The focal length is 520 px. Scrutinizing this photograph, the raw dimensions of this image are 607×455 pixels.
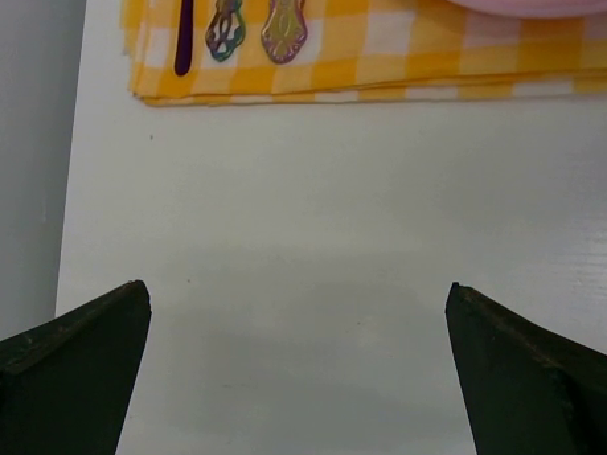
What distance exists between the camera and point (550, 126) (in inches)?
9.14

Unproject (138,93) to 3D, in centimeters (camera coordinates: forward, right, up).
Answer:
(31.9, -10.1, 8.2)

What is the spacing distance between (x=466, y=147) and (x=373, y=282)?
80 millimetres

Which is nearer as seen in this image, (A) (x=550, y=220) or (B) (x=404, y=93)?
(A) (x=550, y=220)

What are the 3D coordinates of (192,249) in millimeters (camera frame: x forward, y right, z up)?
(303, -64, -13)

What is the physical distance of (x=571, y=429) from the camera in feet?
0.26

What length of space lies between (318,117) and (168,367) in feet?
0.55

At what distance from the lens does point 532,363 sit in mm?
92

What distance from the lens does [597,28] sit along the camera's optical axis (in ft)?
0.71

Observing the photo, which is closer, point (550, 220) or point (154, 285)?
point (550, 220)

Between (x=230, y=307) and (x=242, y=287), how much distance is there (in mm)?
13

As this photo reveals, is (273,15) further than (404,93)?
Yes

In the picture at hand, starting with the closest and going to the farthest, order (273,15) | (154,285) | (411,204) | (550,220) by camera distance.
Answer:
(550,220)
(411,204)
(273,15)
(154,285)

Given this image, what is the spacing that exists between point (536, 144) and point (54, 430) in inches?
8.63

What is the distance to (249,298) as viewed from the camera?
28.5cm

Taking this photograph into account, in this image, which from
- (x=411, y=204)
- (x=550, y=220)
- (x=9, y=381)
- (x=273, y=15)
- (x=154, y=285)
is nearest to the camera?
(x=9, y=381)

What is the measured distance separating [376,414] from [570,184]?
5.55 inches

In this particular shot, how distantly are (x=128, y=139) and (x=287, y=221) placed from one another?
12.4cm

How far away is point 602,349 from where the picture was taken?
0.708ft

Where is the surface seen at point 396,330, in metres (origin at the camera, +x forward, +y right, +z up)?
(0.252, 0.045, -0.050)

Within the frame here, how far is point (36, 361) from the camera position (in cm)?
9.0

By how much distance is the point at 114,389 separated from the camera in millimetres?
125

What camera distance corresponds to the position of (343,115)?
27.3cm
